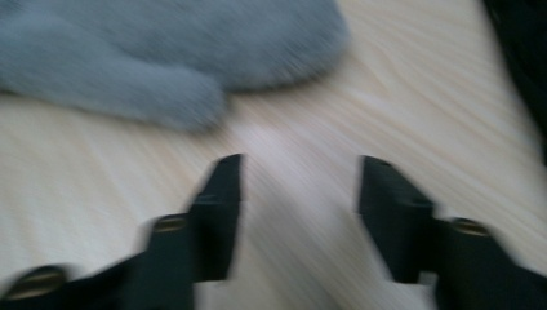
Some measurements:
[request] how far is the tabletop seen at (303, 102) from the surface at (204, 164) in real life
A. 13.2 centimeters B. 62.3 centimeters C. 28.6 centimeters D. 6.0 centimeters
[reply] D.
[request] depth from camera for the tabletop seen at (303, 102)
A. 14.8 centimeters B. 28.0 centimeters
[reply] A.
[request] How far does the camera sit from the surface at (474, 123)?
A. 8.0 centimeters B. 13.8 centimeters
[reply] B.
